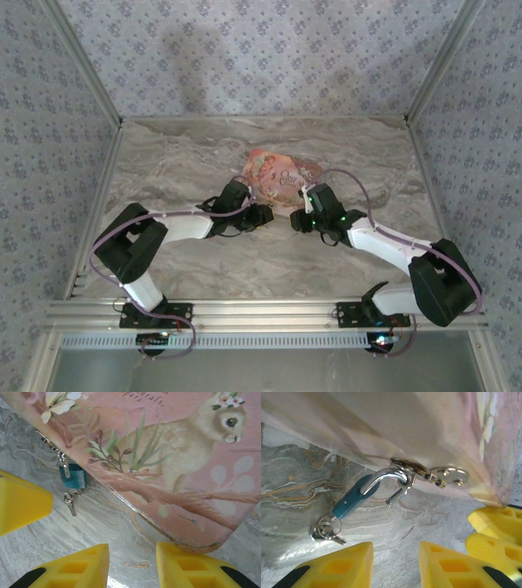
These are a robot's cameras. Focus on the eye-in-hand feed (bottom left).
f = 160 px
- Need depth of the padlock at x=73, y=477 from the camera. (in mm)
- Its depth is about 167 mm.
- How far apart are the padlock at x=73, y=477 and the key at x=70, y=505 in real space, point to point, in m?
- I get 0.036 m.
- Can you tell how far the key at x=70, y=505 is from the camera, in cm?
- Depth: 18.3 cm.
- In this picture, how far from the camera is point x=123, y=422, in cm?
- Close to 8.5 cm.
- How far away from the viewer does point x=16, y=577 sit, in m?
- Roughly 0.186 m from the viewpoint.
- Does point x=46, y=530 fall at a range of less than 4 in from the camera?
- Nope.
